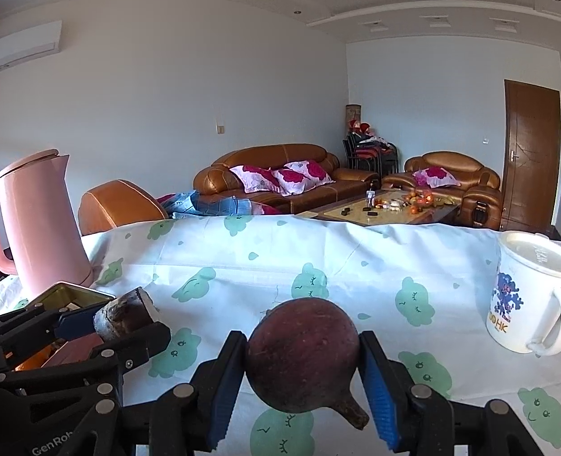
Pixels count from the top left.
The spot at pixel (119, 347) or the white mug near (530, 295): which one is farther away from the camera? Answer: Between the spot at pixel (119, 347) and the white mug near (530, 295), the object deeper in the scene is the white mug near (530, 295).
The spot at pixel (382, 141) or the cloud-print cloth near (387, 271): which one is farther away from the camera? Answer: Between the spot at pixel (382, 141) and the cloud-print cloth near (387, 271), the object deeper in the scene is the spot at pixel (382, 141).
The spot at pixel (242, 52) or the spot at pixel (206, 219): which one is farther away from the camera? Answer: Between the spot at pixel (242, 52) and the spot at pixel (206, 219), the object deeper in the scene is the spot at pixel (242, 52).
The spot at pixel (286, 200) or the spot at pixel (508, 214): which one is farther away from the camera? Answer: Between the spot at pixel (286, 200) and the spot at pixel (508, 214), the object deeper in the scene is the spot at pixel (508, 214).
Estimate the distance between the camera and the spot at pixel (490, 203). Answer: The distance between the lens and the spot at pixel (490, 203) is 2.38 m.
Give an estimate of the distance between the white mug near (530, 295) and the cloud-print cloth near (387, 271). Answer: distance from the white mug near (530, 295) to the cloud-print cloth near (387, 271) is roughly 0.17 m
